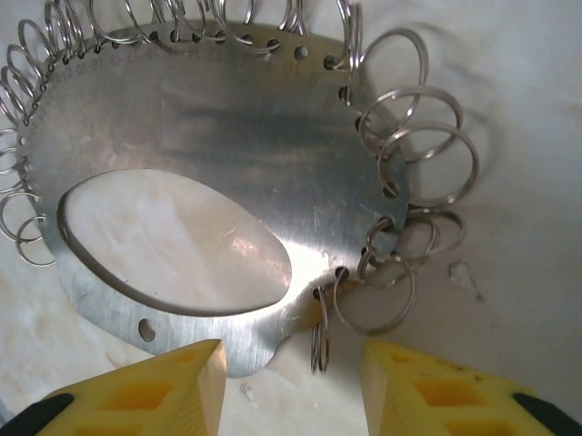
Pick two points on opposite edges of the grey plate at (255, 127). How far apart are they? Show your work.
True size: about 11.9 cm
Edges: (152, 26), (281, 342)
Apparent size = sqrt((281 - 152)^2 + (342 - 26)^2) = 341 px
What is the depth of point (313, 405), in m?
0.112
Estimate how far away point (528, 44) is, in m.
0.080
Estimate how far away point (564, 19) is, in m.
0.076
